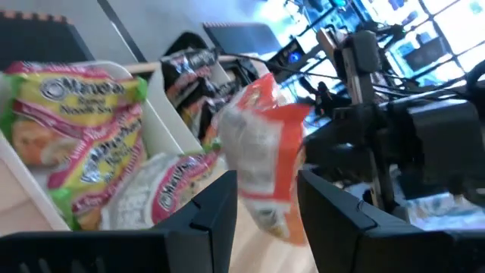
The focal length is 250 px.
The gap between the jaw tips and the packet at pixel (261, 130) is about 0.056 metres.
